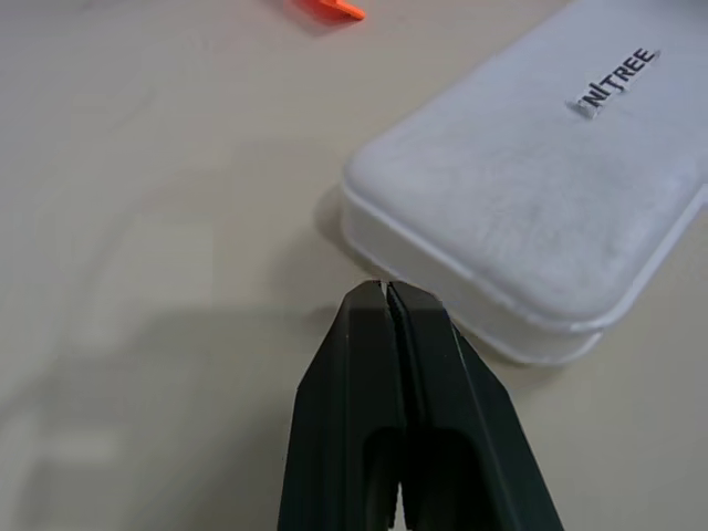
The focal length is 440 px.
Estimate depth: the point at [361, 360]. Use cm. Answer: 6.4 cm
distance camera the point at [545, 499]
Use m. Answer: 0.055 m
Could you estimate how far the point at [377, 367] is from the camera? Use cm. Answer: 6.3 cm
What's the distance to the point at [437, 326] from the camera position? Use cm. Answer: 7.1 cm
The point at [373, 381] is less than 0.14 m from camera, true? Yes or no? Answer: Yes
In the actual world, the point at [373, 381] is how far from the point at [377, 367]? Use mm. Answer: 3 mm
